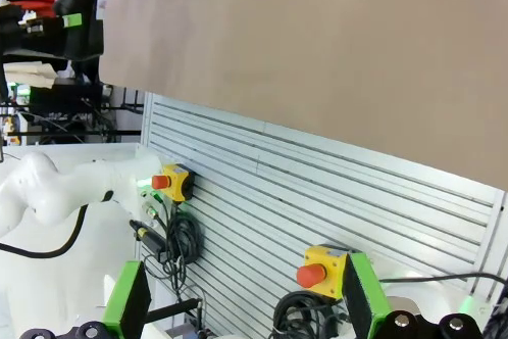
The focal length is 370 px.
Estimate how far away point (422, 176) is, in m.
0.53
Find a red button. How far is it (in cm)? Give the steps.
Position in the image: (311, 275)
Endpoints: (297, 277), (326, 273)
Span in the image = sqrt((326 - 297)^2 + (277 - 273)^2) = 29 px
Actual span ≈ 4.8 cm
Depth = focal length * actual span / span in the image = 370 * 4.8 / 29 = 61.2 cm
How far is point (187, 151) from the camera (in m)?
0.98
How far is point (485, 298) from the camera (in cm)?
44.8
